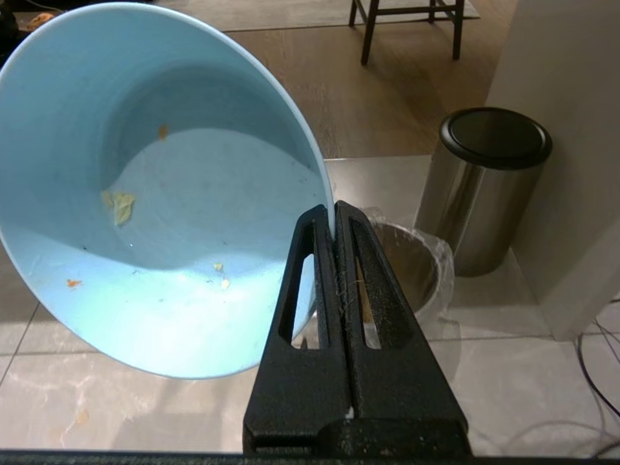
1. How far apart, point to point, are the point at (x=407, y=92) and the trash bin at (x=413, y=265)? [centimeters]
About 113.6 cm
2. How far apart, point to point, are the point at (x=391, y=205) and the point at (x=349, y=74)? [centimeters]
About 81.2 cm
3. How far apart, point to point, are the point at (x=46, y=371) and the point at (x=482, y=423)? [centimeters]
About 84.4 cm
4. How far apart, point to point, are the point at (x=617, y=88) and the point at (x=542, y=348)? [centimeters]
About 49.2 cm
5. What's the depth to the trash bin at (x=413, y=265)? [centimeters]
About 64.4 cm
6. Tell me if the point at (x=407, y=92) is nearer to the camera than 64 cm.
Nope
